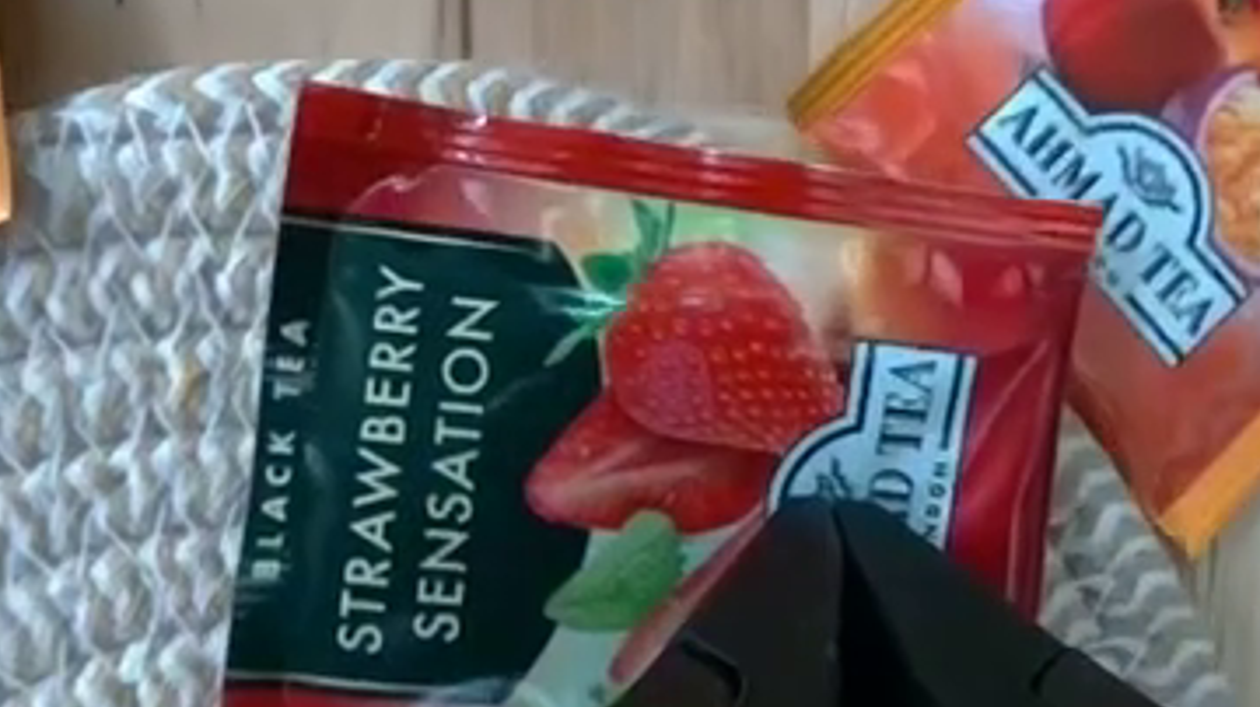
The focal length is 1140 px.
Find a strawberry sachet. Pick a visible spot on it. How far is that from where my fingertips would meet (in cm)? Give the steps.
Where the fingertips would meet: at (851, 563), depth ~ 11.0 cm
Strawberry sachet: at (624, 337), depth ~ 9.9 cm
Forward = object depth - fingertip depth = 9.9 - 11.0 = -1.1 cm
Right of the fingertips ~ -2.1 cm
Down from the fingertips ~ -2.1 cm
Distance = sqrt(forward**2 + right**2 + down**2) = sqrt((-1.1)**2 + (-2.1)**2 + (-2.1)**2) = 3.2 cm
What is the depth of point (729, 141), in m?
0.10
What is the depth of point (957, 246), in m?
0.10
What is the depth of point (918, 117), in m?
0.11
